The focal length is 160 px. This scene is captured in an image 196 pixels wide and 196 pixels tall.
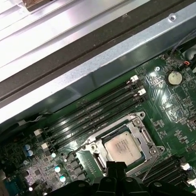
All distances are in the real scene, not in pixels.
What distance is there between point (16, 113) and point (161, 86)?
199 mm

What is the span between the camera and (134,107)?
0.229m

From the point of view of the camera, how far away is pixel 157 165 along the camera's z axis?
0.723 feet

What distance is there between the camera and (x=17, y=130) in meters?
0.212

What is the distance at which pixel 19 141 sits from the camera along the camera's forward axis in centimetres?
23.1

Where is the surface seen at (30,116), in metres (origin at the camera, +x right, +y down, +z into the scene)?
(-0.081, 0.022, 0.195)

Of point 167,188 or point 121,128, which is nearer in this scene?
point 167,188

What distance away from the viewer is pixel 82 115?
22.8 centimetres

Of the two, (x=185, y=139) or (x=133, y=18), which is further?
(x=185, y=139)

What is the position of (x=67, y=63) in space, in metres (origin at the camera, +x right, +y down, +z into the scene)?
(-0.016, -0.018, 0.084)

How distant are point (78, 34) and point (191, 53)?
18.1 cm

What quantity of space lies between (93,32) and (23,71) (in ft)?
0.135

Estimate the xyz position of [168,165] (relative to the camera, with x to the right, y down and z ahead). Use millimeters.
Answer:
(99, 94, 218)

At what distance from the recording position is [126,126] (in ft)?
0.733

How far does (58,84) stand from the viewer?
0.085 meters

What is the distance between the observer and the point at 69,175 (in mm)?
226

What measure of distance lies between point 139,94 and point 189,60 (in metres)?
0.106

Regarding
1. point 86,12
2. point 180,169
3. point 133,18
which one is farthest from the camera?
point 86,12

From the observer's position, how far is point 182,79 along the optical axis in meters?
0.225

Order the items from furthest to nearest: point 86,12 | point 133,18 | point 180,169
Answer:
point 86,12 > point 180,169 > point 133,18

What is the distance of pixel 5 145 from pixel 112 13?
0.258 metres

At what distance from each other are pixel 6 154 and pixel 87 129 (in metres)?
0.121

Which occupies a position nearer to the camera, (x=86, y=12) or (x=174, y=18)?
(x=174, y=18)
